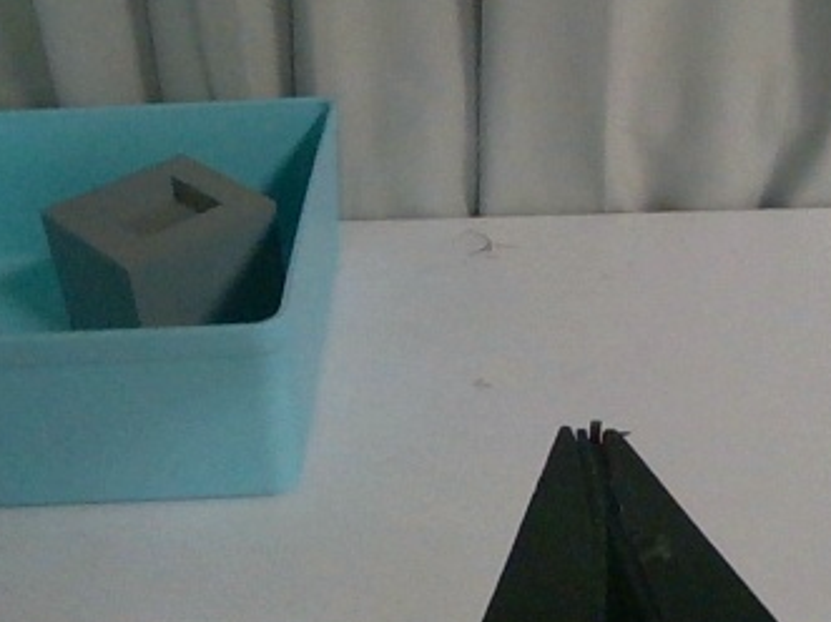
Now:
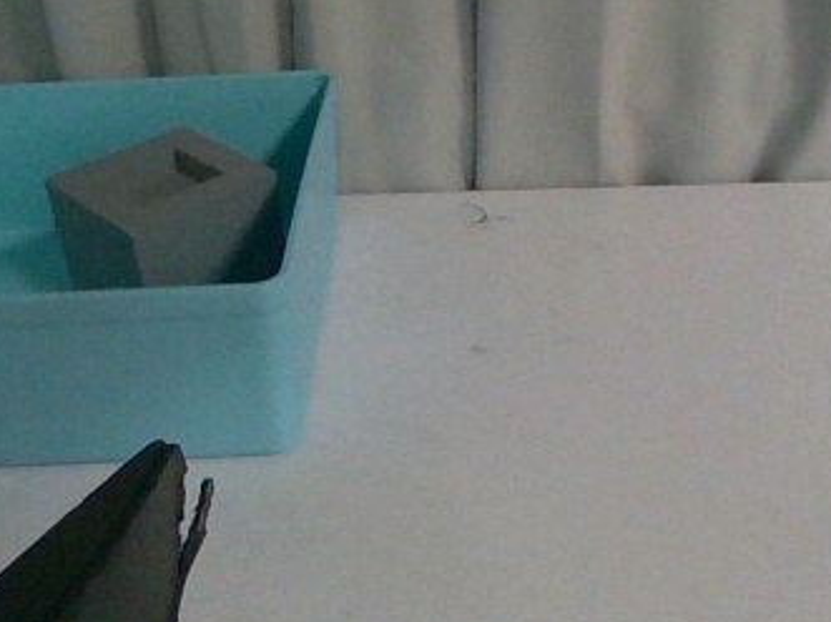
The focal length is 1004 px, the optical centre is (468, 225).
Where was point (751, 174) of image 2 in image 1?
[759, 200]
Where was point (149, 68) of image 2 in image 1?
[147, 93]
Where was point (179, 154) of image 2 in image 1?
[177, 183]
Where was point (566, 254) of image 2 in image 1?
[571, 283]
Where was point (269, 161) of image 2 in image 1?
[269, 191]
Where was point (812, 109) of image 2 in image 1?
[821, 133]
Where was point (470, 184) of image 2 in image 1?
[473, 210]
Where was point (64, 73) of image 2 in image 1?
[61, 99]
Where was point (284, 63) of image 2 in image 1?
[285, 88]
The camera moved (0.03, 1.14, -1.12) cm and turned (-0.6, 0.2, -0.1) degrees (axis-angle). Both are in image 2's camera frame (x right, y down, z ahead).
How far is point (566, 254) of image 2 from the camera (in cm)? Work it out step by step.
Same point in image 1: (571, 283)
Lens distortion: small
With the camera's turn undone = (571, 283) rotated by (0.6, -0.2, 0.1) degrees = (567, 273)
Disparity in y = 273 - 254 = 19 px
Pixels from centre = 273 - 225 = 48 px
Depth = (focal length × move down - pixels from centre × move ahead) / disparity = (1004 × 1.14 - 48 × (-1.12)) / 19 = (1144.56 - (-53.76)) / 19 = 1198.32 / 19 = 63.1 cm
